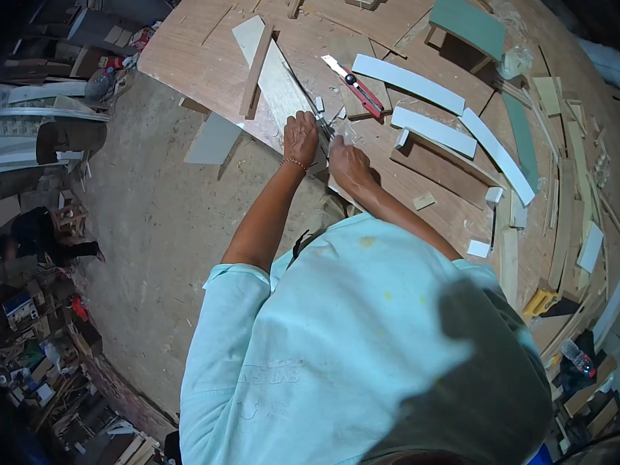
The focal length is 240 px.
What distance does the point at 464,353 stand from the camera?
0.509 feet

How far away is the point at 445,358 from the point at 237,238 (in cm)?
27.5

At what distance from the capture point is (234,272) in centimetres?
26.8

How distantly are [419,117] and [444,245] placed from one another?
0.953ft

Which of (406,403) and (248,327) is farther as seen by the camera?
(248,327)

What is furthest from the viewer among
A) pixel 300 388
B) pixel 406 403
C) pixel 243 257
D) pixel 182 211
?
pixel 182 211

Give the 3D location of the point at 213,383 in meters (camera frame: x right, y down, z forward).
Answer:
(-0.084, 0.128, 0.162)

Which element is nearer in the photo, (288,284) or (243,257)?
(288,284)

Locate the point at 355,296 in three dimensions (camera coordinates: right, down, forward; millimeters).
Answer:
(47, 66, 238)

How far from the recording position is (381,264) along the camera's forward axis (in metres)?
0.270

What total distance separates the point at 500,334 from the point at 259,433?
225 mm

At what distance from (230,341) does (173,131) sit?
170.3 cm

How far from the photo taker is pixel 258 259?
304 mm

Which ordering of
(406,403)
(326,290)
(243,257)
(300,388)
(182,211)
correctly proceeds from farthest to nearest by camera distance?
(182,211) > (243,257) > (326,290) > (300,388) > (406,403)

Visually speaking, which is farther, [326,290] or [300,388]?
[326,290]

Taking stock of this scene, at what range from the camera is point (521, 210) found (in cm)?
40.2

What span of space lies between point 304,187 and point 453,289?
1168mm

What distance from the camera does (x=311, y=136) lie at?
16.63 inches

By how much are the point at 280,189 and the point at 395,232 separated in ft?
0.591

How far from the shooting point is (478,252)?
47.0 cm

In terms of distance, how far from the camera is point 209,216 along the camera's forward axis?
1.419 m

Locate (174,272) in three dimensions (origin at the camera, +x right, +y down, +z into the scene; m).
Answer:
(-1.003, 0.284, 1.537)

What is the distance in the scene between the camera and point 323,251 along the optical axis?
318 mm
